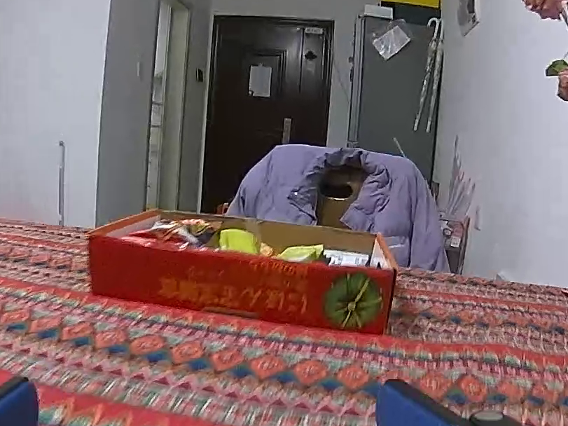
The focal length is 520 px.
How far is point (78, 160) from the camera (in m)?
3.04
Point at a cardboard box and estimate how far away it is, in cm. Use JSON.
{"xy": [326, 296], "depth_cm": 50.5}
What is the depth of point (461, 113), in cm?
226.8
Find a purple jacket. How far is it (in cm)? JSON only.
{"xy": [396, 204], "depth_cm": 132.2}
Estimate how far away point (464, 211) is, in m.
2.10
